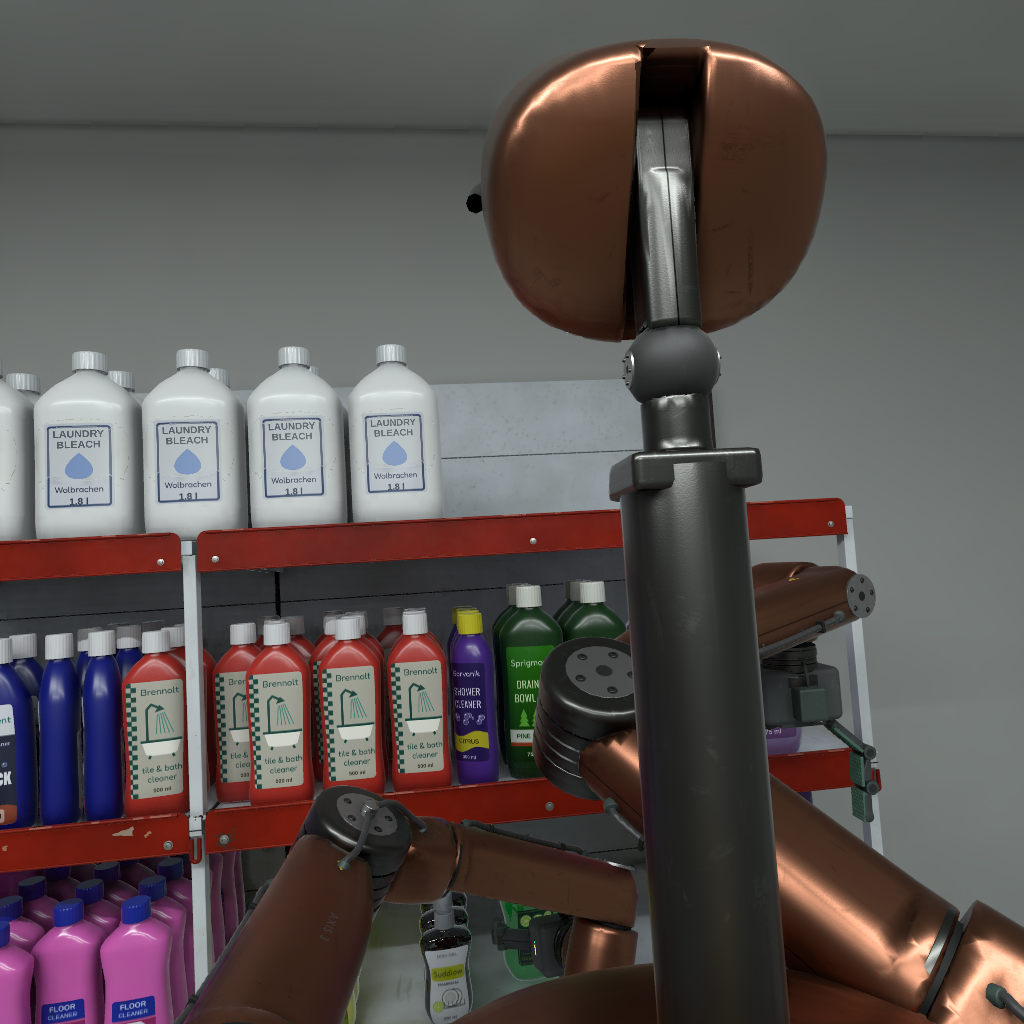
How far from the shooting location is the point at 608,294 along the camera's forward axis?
0.322 metres

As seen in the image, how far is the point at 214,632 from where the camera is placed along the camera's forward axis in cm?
139.3

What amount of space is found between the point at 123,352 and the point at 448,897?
120.1cm

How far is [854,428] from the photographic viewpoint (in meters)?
1.641

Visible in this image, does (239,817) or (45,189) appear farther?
(45,189)

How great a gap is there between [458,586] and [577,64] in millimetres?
1223

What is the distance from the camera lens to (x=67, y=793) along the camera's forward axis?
89.4 cm

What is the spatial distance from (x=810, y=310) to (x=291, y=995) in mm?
1637

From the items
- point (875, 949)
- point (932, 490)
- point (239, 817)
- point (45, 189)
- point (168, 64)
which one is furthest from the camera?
point (932, 490)

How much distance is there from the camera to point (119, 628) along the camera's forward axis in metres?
1.019

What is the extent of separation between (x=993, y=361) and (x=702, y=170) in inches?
69.21

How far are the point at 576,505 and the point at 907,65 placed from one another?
3.646 feet

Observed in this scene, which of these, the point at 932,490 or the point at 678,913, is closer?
the point at 678,913

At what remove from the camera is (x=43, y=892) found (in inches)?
39.96

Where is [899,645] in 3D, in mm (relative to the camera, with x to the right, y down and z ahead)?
(867, 299, 1614)

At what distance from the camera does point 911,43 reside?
1395 mm

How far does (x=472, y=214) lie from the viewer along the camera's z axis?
5.158 ft

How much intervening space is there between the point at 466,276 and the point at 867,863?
1.365 m

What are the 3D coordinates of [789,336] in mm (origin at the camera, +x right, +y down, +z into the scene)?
(630, -398, 1639)

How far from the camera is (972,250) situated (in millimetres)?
1710

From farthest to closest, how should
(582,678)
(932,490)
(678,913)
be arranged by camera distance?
(932,490) > (582,678) > (678,913)

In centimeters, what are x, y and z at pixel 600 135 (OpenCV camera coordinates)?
(3.5, -15.1, 28.9)

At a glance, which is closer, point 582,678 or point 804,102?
point 804,102
